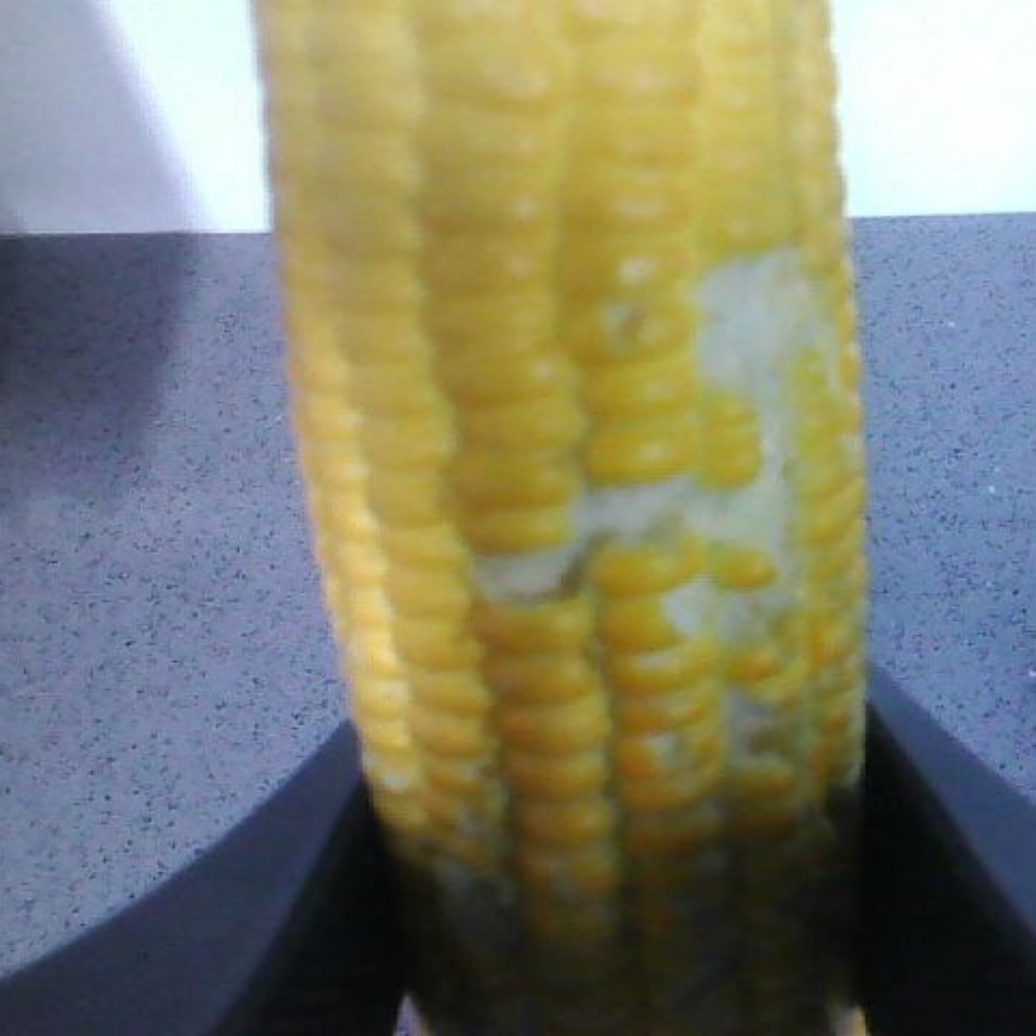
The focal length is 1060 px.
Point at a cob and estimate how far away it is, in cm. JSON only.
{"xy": [560, 227], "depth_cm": 7.6}
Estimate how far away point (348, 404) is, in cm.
8.0
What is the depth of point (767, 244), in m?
0.079
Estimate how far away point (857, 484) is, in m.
0.088
